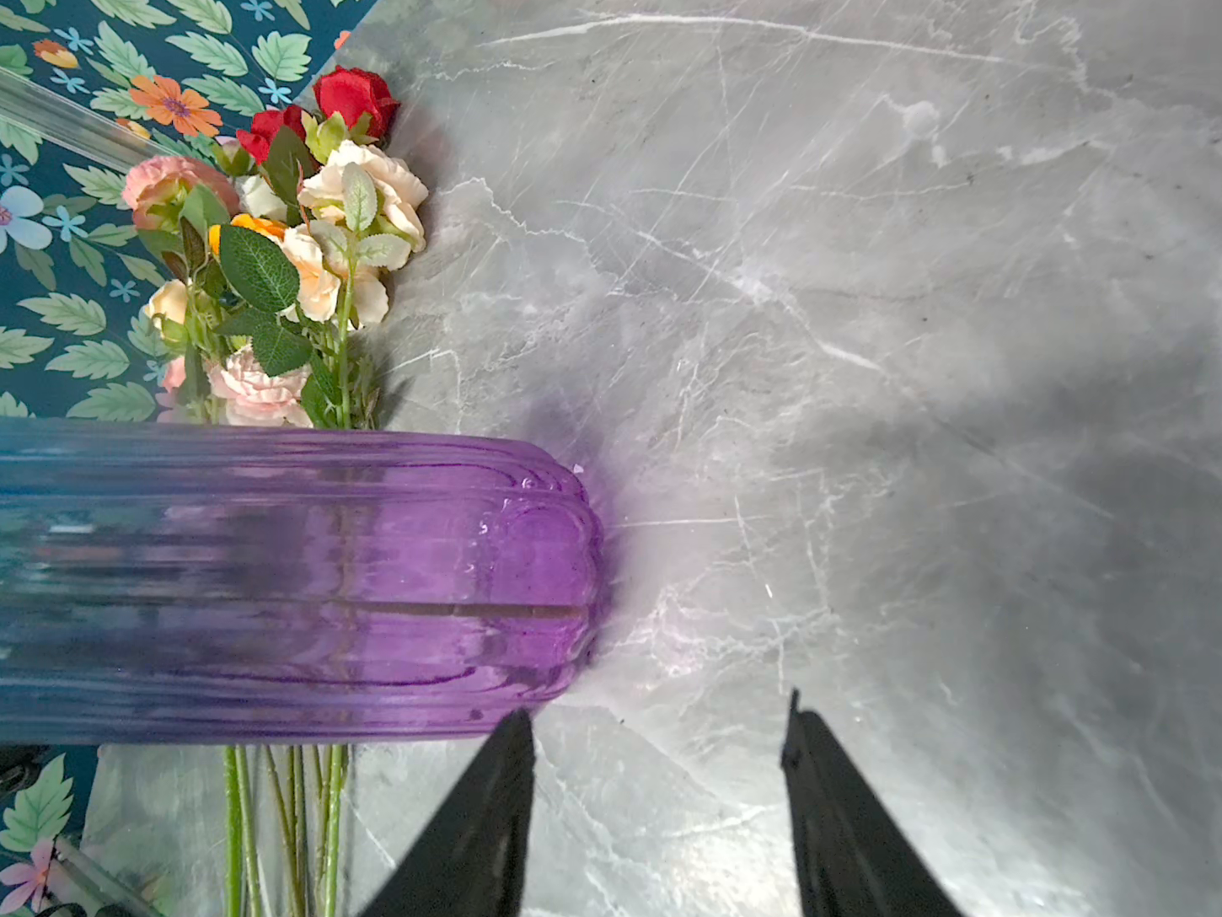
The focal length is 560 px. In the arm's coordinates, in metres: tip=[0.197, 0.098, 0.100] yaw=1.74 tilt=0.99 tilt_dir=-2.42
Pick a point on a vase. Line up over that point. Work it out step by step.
Vase: at (445, 579)
Going straight down, the gripper lands at: (846, 690)
Offset right in the image ≈ -0.105 m
Offset up in the image ≈ 0.030 m
Image right, in the arm's axes = (cos(yaw), sin(yaw)) = (cos(1.74), sin(1.74)) = (-0.168, 0.986)
Image up, in the arm's axes = (-sin(yaw), cos(yaw)) = (-0.986, -0.168)
Move = offset right * image right + offset up * image up = -0.105 * (-0.168, 0.986) + 0.030 * (-0.986, -0.168) = (-0.012, -0.109) m
Goal = tip + move = (0.197, 0.098) + (-0.012, -0.109) = (0.185, -0.011) m
Distance to move = sqrt((-0.012)^2 + (-0.109)^2) = 0.110 m
Lined up already (within 0.02 m)? 0.110 >= 0.02, so no
